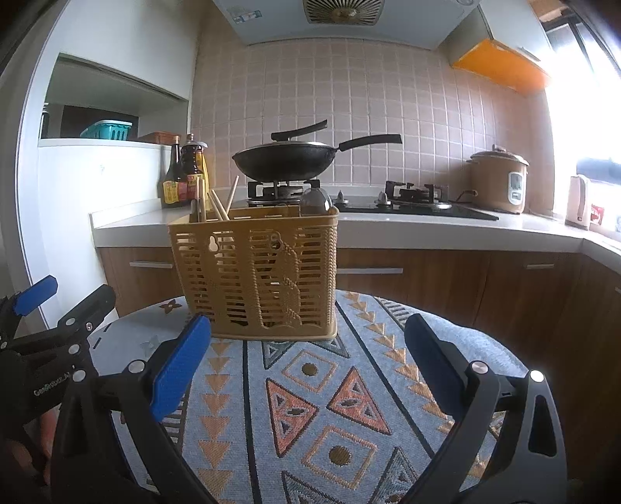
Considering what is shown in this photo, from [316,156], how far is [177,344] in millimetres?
594

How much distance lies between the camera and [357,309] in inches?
12.88

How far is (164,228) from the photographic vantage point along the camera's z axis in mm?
430

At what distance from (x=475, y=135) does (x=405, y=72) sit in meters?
0.440

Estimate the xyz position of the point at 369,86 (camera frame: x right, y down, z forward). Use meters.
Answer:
(0.257, -0.711, 0.820)

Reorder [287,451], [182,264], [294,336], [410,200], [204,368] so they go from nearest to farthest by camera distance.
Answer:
[287,451] → [204,368] → [182,264] → [294,336] → [410,200]

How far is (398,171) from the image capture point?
926 mm

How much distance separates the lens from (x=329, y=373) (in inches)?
8.56

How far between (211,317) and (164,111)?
113.9 cm

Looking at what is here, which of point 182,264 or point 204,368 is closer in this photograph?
point 204,368

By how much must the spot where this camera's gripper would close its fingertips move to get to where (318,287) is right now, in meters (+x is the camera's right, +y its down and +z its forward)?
(0.008, -0.001, 0.117)

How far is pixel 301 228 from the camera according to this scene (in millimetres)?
222

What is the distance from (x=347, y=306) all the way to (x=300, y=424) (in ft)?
0.645

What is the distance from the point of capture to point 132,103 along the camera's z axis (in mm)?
678

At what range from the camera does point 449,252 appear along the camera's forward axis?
416mm

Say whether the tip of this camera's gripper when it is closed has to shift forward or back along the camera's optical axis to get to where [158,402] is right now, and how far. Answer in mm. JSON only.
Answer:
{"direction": "back", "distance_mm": 74}

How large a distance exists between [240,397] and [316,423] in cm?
7.6

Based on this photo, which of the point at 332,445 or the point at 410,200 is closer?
the point at 332,445

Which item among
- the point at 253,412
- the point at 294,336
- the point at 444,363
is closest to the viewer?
the point at 444,363

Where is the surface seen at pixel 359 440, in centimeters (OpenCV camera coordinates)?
(3.9, 14.8, 14.2)

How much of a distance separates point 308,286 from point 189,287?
0.140 meters

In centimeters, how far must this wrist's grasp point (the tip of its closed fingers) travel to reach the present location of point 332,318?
14.2

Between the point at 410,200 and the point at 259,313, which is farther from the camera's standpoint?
the point at 410,200

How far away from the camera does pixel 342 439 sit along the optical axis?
0.144 metres

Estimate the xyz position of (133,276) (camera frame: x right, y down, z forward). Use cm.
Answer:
(-44.8, 6.1, 48.6)

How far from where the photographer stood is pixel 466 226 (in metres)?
0.385

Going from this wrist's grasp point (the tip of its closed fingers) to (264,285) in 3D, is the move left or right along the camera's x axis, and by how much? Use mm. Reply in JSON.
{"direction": "left", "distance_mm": 48}
